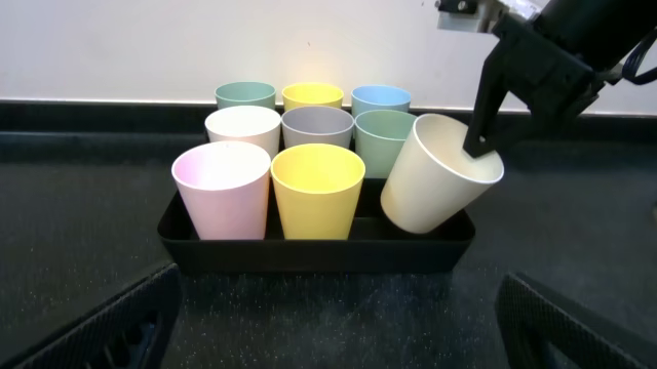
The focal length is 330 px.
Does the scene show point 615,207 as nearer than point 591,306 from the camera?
No

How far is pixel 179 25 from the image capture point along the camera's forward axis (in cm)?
41.4

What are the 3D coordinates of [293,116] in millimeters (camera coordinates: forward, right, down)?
(362, -31, -75)

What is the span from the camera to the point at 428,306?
25.9 centimetres

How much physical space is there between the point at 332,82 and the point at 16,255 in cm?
38.6

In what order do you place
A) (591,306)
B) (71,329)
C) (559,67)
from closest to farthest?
(71,329)
(559,67)
(591,306)

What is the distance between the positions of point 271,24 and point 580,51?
33.7 cm

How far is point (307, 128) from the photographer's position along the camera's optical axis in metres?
0.37

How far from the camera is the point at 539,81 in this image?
0.20m

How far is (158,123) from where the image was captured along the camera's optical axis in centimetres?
46.5

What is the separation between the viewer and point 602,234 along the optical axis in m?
0.34

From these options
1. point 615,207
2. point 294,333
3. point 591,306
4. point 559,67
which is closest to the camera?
point 559,67

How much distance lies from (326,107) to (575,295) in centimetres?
28.6

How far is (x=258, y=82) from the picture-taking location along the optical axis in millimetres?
426

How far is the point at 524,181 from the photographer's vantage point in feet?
1.39

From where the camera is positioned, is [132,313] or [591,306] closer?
[132,313]

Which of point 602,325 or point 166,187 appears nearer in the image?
point 602,325

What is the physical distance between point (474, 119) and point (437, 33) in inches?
9.40

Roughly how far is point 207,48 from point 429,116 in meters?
0.31

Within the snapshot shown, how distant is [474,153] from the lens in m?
0.26

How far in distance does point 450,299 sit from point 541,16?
208mm

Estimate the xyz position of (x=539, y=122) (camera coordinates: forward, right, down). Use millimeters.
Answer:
(212, 140, -40)

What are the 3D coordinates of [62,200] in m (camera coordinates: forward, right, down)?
(0.353, -0.278, 0.016)
